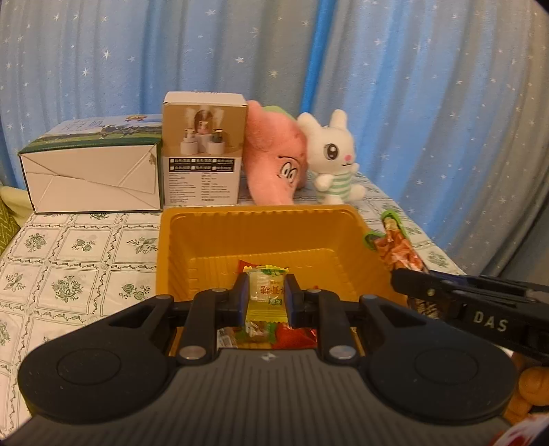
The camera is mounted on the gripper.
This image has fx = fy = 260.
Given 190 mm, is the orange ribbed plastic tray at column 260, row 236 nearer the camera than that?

no

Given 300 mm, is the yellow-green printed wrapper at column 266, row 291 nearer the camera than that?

yes

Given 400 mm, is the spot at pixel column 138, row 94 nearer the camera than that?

no

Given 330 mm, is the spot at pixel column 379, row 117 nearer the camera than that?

no

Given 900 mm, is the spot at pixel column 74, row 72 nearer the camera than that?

yes

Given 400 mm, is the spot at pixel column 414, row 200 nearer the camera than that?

no

